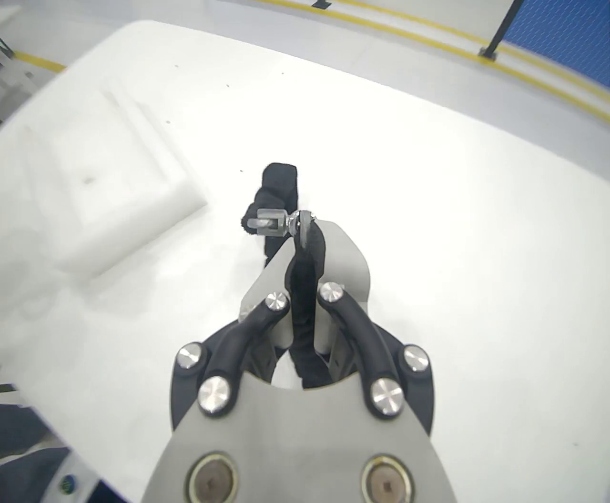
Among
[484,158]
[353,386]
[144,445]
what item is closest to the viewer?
[353,386]

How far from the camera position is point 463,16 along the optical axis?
1591 millimetres

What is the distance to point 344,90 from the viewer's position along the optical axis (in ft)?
1.16

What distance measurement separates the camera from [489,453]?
0.19 meters

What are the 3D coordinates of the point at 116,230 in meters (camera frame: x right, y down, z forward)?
(-0.191, -0.012, 0.223)

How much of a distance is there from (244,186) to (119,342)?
0.721 feet

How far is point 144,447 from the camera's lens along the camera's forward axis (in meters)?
0.19

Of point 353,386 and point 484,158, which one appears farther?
point 484,158

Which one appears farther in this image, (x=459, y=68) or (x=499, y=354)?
(x=459, y=68)

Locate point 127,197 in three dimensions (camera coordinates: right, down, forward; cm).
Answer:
(-21.6, -5.4, 27.0)

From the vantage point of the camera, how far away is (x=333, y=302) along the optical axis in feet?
0.27

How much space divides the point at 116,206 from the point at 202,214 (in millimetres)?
104

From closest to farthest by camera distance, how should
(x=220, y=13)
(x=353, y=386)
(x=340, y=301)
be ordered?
(x=353, y=386) < (x=340, y=301) < (x=220, y=13)

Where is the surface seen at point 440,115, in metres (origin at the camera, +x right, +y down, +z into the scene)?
(0.204, -0.189, 0.332)

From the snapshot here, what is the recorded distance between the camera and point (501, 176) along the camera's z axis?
0.29m

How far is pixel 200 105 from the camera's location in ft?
1.14

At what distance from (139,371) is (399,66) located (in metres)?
2.17

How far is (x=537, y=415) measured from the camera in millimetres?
196

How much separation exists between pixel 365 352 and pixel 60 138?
1.641 feet

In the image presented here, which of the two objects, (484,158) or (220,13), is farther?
(220,13)

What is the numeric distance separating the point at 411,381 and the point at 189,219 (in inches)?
10.95

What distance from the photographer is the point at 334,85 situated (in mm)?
359

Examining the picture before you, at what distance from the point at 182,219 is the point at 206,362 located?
0.797 ft
